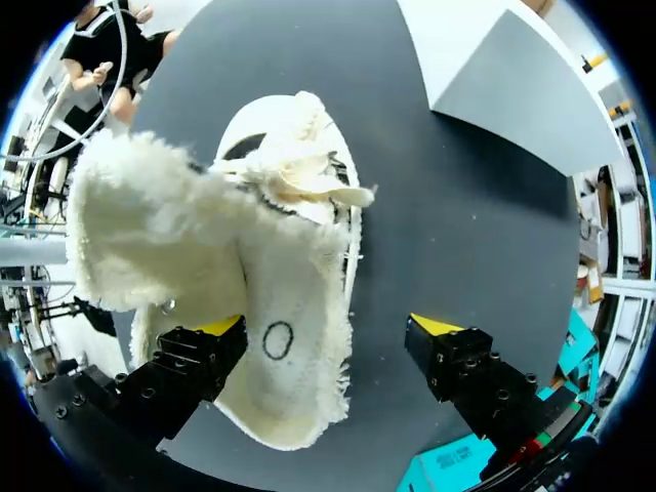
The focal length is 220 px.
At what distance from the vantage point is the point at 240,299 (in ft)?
0.45

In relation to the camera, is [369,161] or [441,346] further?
[369,161]

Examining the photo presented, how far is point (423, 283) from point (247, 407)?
17.2cm

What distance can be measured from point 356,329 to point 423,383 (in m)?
0.09

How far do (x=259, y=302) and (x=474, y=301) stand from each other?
183 millimetres

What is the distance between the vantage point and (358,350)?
158 millimetres

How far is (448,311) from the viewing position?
0.526 feet

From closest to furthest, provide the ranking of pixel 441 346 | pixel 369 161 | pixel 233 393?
1. pixel 441 346
2. pixel 233 393
3. pixel 369 161

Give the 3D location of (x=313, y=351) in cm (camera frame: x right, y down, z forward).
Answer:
(-1.1, 7.9, 14.6)

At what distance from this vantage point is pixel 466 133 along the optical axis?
0.17 metres

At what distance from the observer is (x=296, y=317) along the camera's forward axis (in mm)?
147

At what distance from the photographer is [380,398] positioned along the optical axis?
0.16 m

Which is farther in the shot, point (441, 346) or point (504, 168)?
point (504, 168)

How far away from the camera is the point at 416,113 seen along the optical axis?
165 millimetres

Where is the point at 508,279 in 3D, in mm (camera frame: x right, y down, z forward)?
(185, 37, 162)

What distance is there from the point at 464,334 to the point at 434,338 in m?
0.01

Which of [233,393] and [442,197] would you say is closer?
[233,393]

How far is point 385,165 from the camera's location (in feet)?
0.53

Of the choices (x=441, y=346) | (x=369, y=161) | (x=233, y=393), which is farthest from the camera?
(x=369, y=161)

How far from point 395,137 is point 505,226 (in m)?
0.14

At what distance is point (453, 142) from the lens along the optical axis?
6.49 inches

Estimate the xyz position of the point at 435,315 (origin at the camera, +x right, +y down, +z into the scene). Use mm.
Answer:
(90, 60, 160)

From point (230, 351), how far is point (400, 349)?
132mm
